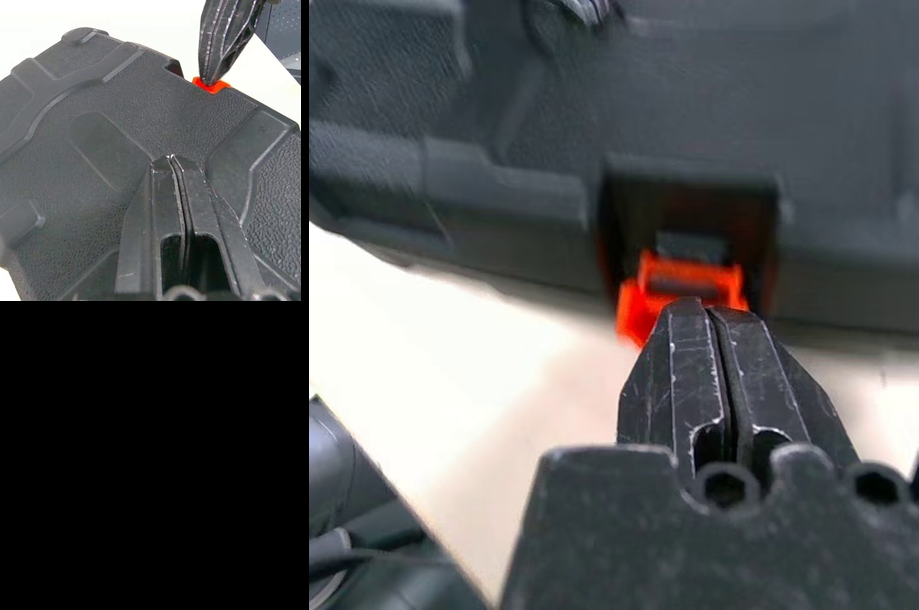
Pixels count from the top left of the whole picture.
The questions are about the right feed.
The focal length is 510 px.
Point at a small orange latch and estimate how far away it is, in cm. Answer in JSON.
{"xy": [650, 299], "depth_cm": 11.1}
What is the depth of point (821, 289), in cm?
10.1
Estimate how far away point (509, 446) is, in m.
0.141
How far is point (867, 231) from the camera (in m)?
0.092
